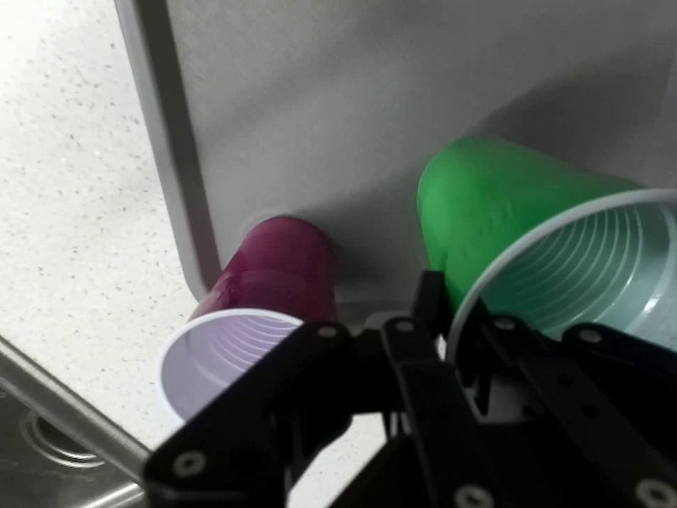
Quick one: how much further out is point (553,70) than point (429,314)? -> Point (553,70) is farther by 12.8 centimetres.
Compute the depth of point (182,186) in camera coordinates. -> It's about 29.9 centimetres away.
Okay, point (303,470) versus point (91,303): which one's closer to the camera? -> Going with point (303,470).
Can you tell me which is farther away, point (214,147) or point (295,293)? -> It would be point (214,147).
